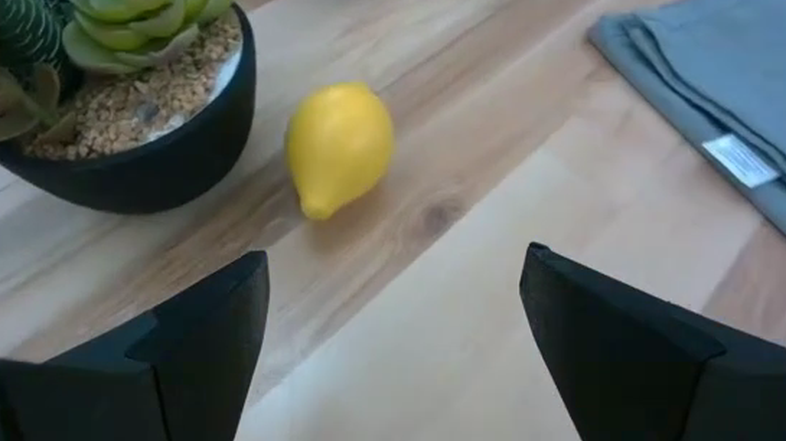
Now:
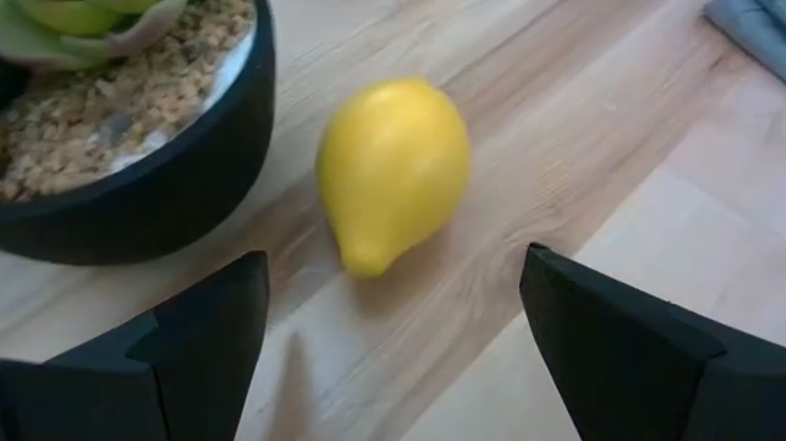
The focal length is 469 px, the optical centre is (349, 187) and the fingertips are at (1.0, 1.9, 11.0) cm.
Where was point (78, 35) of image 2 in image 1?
[126, 51]
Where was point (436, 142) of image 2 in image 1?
[367, 128]
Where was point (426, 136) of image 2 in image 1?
[360, 124]
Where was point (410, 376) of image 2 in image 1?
[345, 293]
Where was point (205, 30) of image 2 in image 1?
[208, 48]
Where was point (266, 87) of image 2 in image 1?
[249, 88]
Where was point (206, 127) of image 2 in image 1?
[209, 114]
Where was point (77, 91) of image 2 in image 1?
[121, 88]
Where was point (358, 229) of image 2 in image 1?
[312, 189]
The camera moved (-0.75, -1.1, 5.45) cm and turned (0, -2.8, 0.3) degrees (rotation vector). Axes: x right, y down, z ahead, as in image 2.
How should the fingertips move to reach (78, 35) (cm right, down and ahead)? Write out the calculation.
Match in image 1: (126, 51)
Lens distortion: small
Corrected for the turn = (126, 51) rotated by (0, 2.8, -0.3) degrees = (153, 55)
Disparity in x = 153 - 78 = 75 px
Pixels from centre = 153 - 349 = -196 px
Depth = (focal length * move right - pixels from centre * move ahead) / disparity = (469 * (-0.75) - (-196) * 5.45) / 75 = (-351.75 - (-1068.2)) / 75 = 716.45 / 75 = 9.6 cm
Right of the camera = (x - centre x) * depth / focal length = (78 - 349) * 9.6 / 469 = -5.5 cm
Down from the camera = (y - centre y) * depth / focal length = (35 - 187) * 9.6 / 469 = -3.1 cm
From the fingertips = (right, down, depth) - fingertips = (-5.5, -3.1, 9.6) - (1.0, 1.9, 11.0) = (-6.5, -5.0, -1.4) cm
Is that point where the fingertips would close? no
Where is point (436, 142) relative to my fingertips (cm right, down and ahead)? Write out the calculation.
Match in image 1: (367, 128)
Lens distortion: small
Corrected for the turn = (367, 128) rotated by (0, 2.8, -0.3) degrees = (390, 128)
Disparity in x = 390 - 436 = -46 px
Pixels from centre = 390 - 349 = 41 px
Depth = (focal length * move right - pixels from centre * move ahead) / disparity = (469 * (-0.75) - 41 * 5.45) / (-46) = (-351.75 - 223.45) / (-46) = -575.2 / (-46) = 12.5 cm
Right of the camera = (x - centre x) * depth / focal length = (436 - 349) * 12.5 / 469 = 2.3 cm
Down from the camera = (y - centre y) * depth / focal length = (142 - 187) * 12.5 / 469 = -1.2 cm
From the fingertips = (right, down, depth) - fingertips = (2.3, -1.2, 12.5) - (1.0, 1.9, 11.0) = (1.3, -3.1, 1.5) cm
Is that point where the fingertips would close? no
